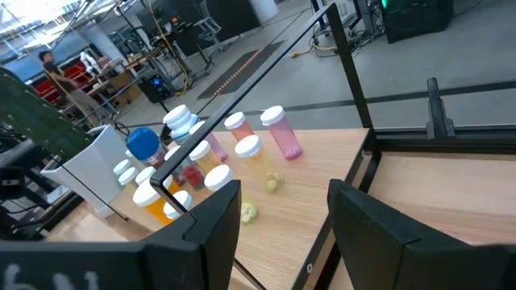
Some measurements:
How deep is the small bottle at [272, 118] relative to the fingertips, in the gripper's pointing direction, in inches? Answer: I'd say 6.8 in.
